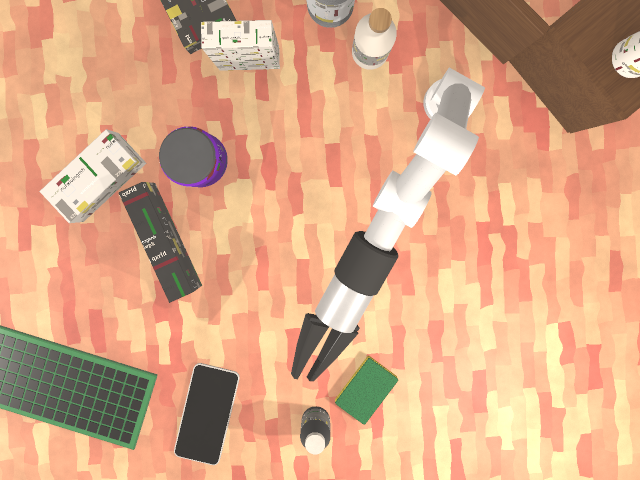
What's the z-distance of the jar at (192, 157) from the camera?
A: 1.16 m B: 0.68 m
A

The keyboard at (73, 388) vs the bottle at (374, 39), which is nearer the lens?
A: the keyboard B: the bottle
B

Where along the depth axis is the point at (313, 289), counting from the camera?
A: 2.13 m B: 1.31 m
B

Estimate how far the keyboard at (73, 388) lies from the jar at (192, 157) in the physical scene.
A: 0.29 m B: 0.45 m C: 0.19 m
B

The bottle at (374, 39) from the point at (174, 298), distance?
A: 0.49 m B: 0.23 m
A

Guess how far the point at (593, 152) is from the lens.
A: 0.35 m B: 1.30 m C: 0.67 m
B

Give the depth of the point at (613, 446) relative to the camera.
A: 2.60 m B: 1.32 m
B

